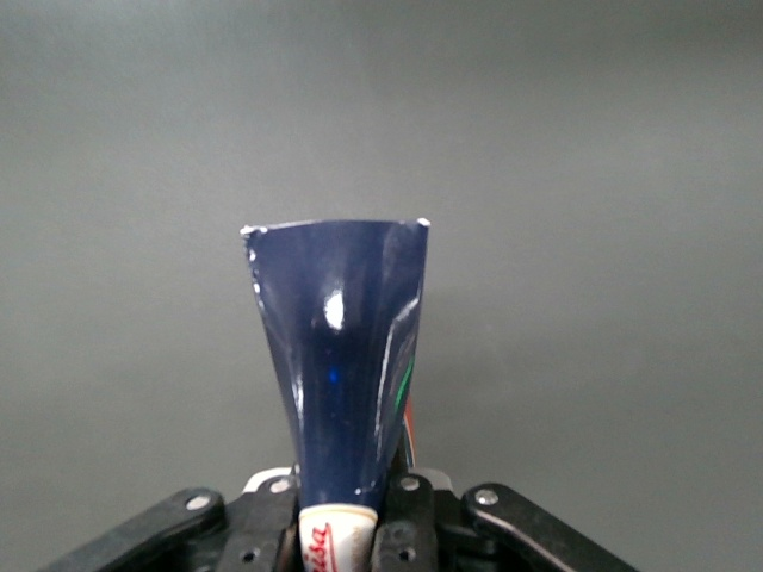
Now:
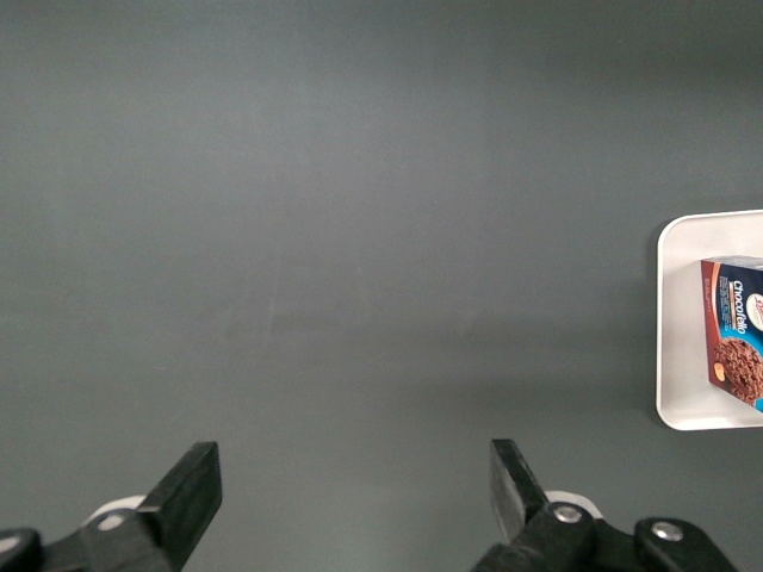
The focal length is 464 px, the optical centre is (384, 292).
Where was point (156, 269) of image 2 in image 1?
[228, 377]
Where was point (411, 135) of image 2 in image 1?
[504, 145]
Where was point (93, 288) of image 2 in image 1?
[146, 424]
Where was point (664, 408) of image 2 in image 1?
out of view
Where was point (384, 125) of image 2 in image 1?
[472, 140]
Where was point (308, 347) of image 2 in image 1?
[439, 421]
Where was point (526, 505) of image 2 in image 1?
on the gripper
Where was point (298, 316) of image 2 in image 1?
[420, 387]
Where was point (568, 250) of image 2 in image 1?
[695, 233]
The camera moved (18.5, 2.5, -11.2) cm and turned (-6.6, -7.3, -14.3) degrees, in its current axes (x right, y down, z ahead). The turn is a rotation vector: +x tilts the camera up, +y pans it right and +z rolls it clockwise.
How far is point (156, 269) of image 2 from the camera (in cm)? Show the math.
Match in image 1: (228, 377)
Lens distortion: small
With the camera's turn undone = (228, 377) rotated by (6.6, 7.3, 14.3) degrees = (283, 289)
Parallax in x = 283 - 156 = 127 px
Pixels from centre = 283 - 384 = -101 px
Depth = (focal length * move right - pixels from centre * move ahead) / parallax = (464 * 18.5 - (-101) * (-11.2)) / 127 = (8584 - 1131.2) / 127 = 7452.8 / 127 = 58.7 cm
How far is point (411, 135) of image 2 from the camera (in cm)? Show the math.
Match in image 1: (504, 145)
Lens distortion: small
With the camera's turn undone = (504, 145) rotated by (6.6, 7.3, 14.3) degrees = (619, 121)
Parallax in x = 619 - 411 = 208 px
Pixels from centre = 619 - 384 = 235 px
Depth = (focal length * move right - pixels from centre * move ahead) / parallax = (464 * 18.5 - 235 * (-11.2)) / 208 = (8584 - (-2632)) / 208 = 11216 / 208 = 53.9 cm
